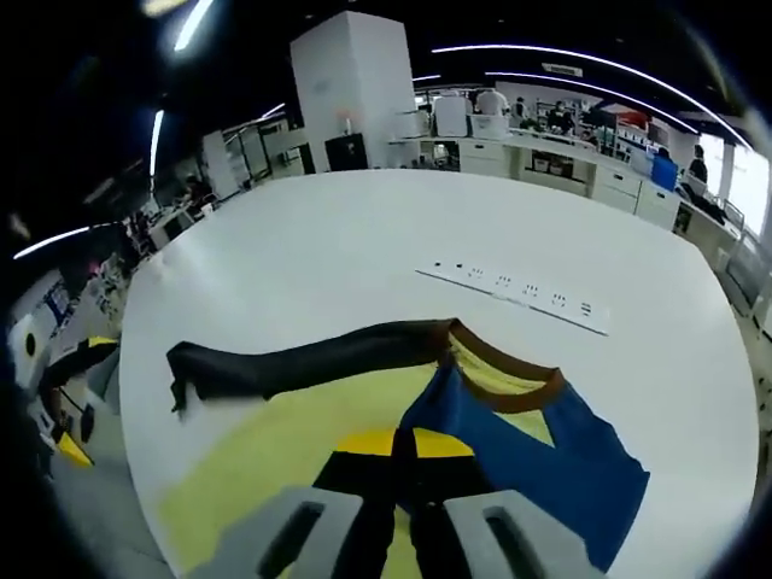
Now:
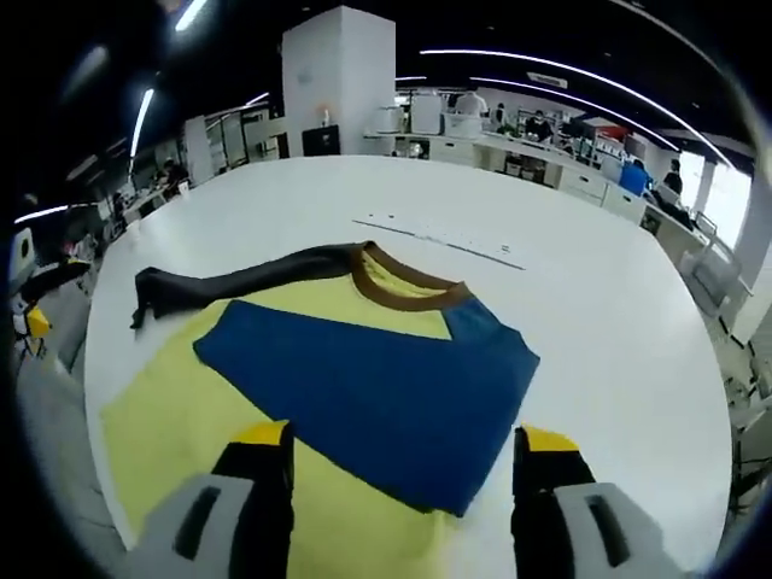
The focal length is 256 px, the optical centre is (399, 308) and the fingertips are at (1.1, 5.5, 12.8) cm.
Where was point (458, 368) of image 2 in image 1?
[568, 480]
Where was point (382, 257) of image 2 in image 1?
[470, 339]
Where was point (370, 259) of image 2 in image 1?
[457, 343]
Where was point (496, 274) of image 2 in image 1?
[580, 344]
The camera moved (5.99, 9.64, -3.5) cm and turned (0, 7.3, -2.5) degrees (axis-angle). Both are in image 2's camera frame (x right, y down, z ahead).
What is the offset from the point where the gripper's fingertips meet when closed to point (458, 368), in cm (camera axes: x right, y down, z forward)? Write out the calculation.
In image 1: (568, 480)
Lens distortion: too large to triangulate
Depth ≈ 20.0 cm
Right of the camera ≈ 4.9 cm
Down from the camera ≈ 4.9 cm
Offset = (right, down, depth) − fingertips = (4.9, 4.9, 20.0) − (1.1, 5.5, 12.8) = (3.8, -0.6, 7.2) cm
Is that point where the fingertips would close? no
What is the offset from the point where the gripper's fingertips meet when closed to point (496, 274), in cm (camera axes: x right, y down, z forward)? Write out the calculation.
In image 1: (580, 344)
Lens distortion: too large to triangulate
Depth ≈ 30.7 cm
Right of the camera ≈ 12.4 cm
Down from the camera ≈ -4.3 cm
Offset = (right, down, depth) − fingertips = (12.4, -4.3, 30.7) − (1.1, 5.5, 12.8) = (11.3, -9.8, 17.9) cm
Is that point where the fingertips would close? no
